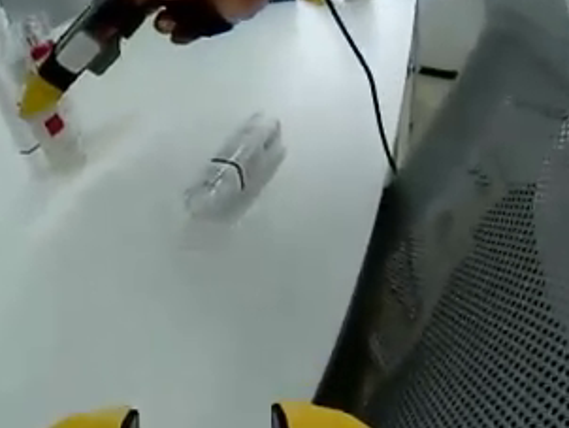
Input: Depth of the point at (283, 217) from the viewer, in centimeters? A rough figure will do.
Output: 29cm
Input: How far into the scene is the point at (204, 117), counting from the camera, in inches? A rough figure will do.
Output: 17in
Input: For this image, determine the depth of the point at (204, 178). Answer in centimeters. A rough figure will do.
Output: 30cm
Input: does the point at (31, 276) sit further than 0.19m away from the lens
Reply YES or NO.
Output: YES
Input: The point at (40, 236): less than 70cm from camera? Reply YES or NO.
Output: YES
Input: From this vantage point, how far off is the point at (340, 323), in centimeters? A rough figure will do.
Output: 22cm
